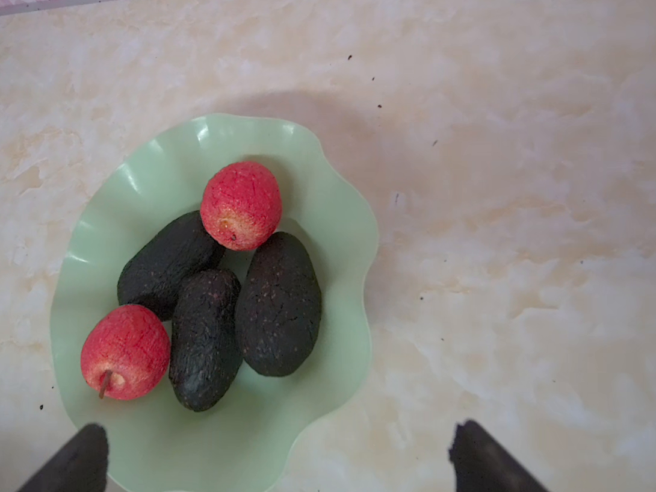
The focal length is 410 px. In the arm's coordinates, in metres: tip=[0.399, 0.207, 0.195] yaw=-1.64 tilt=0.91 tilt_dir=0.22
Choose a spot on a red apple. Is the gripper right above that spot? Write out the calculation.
Red apple: pixel (124, 360)
Going straight down, the gripper lands at: (371, 409)
Offset right in the image ≈ -0.130 m
Offset up in the image ≈ 0.027 m
Image right, in the arm's axes = (cos(yaw), sin(yaw)) = (cos(-1.64), sin(-1.64)) = (-0.069, -0.998)
Image up, in the arm's axes = (-sin(yaw), cos(yaw)) = (0.998, -0.069)
Move = offset right × image right + offset up × image up = -0.130 × (-0.069, -0.998) + 0.027 × (0.998, -0.069) = (0.036, 0.128) m
Goal = tip + move = (0.399, 0.207) + (0.036, 0.128) = (0.435, 0.335) m
Distance to move = √(0.036² + 0.128²) = 0.133 m
Lined up (within 0.02 m)? 0.133 ≥ 0.02, so no
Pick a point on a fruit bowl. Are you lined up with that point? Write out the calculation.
Fruit bowl: pixel (216, 453)
Going straight down, the gripper lands at: (371, 409)
Offset right in the image ≈ -0.084 m
Offset up in the image ≈ -0.020 m
Image right, in the arm's axes = (cos(yaw), sin(yaw)) = (cos(-1.64), sin(-1.64)) = (-0.069, -0.998)
Image up, in the arm's axes = (-sin(yaw), cos(yaw)) = (0.998, -0.069)
Move = offset right × image right + offset up × image up = -0.084 × (-0.069, -0.998) + (-0.020) × (0.998, -0.069) = (-0.014, 0.085) m
Goal = tip + move = (0.399, 0.207) + (-0.014, 0.085) = (0.385, 0.292) m
Distance to move = √((-0.014)² + 0.085²) = 0.086 m
Lined up (within 0.02 m)? 0.086 ≥ 0.02, so no
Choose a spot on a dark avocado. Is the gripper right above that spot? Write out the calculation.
Dark avocado: pixel (204, 350)
Going straight down, the gripper lands at: (371, 409)
Offset right in the image ≈ -0.093 m
Offset up in the image ≈ 0.033 m
Image right, in the arm's axes = (cos(yaw), sin(yaw)) = (cos(-1.64), sin(-1.64)) = (-0.069, -0.998)
Image up, in the arm's axes = (-sin(yaw), cos(yaw)) = (0.998, -0.069)
Move = offset right × image right + offset up × image up = -0.093 × (-0.069, -0.998) + 0.033 × (0.998, -0.069) = (0.039, 0.091) m
Goal = tip + move = (0.399, 0.207) + (0.039, 0.091) = (0.438, 0.298) m
Distance to move = √(0.039² + 0.091²) = 0.099 m
Lined up (within 0.02 m)? 0.099 ≥ 0.02, so no
